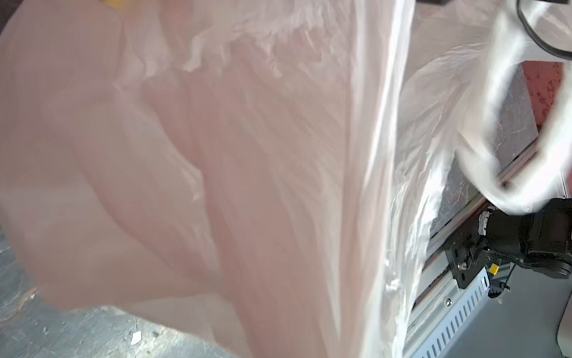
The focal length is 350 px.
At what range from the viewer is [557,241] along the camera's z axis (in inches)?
14.94

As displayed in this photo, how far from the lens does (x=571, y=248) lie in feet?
1.198

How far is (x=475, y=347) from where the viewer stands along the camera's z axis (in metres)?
0.508

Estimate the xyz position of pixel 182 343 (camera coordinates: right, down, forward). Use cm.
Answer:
(-8.1, 12.2, 31.9)

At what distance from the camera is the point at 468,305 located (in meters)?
0.499

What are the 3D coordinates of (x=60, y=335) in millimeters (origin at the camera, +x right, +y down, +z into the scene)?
(-151, 97, 281)

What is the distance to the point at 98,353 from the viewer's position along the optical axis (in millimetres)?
292

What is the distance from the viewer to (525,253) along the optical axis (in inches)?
16.78

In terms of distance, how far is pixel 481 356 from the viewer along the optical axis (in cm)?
51.6

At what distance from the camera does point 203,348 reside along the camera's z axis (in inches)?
12.89

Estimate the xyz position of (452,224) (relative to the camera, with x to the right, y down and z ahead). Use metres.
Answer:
(0.242, 0.062, 0.490)

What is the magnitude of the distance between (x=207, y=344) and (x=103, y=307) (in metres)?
0.088

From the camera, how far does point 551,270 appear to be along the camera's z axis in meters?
0.405
